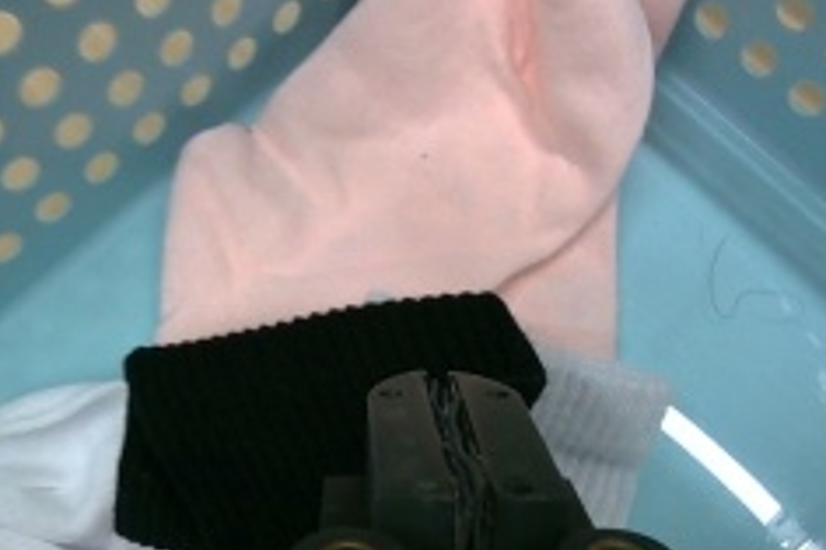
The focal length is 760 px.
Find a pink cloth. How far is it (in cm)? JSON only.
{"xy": [418, 173], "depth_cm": 19.1}
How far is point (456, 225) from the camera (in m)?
0.189
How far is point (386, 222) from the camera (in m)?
0.189
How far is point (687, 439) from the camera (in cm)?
18.3
